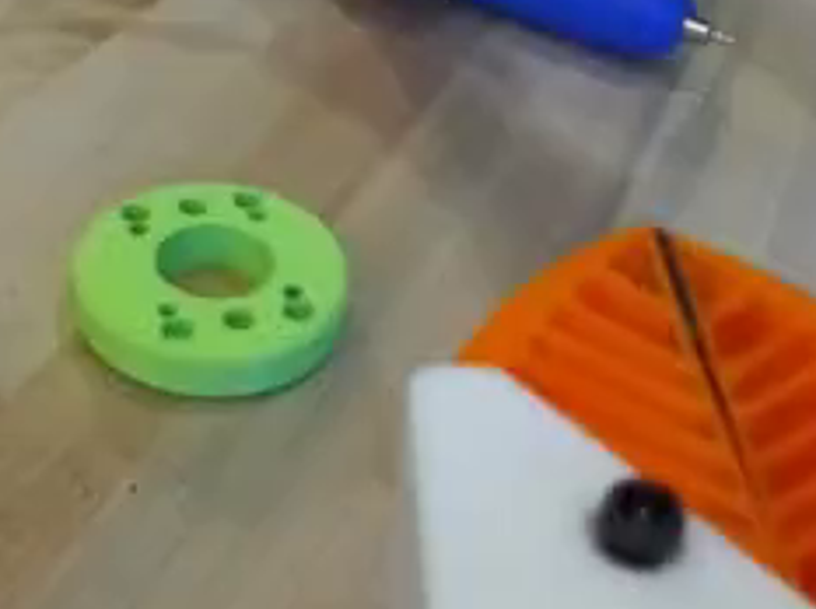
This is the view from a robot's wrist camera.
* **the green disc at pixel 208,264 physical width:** 8.4 centimetres
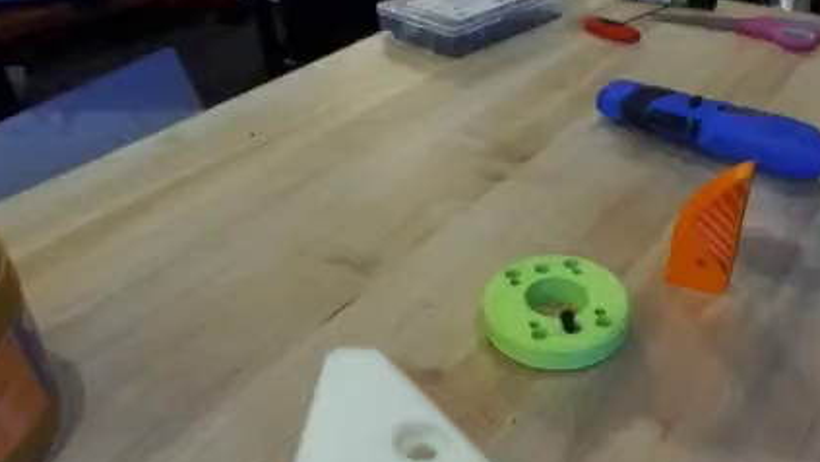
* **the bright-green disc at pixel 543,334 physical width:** 8.5 centimetres
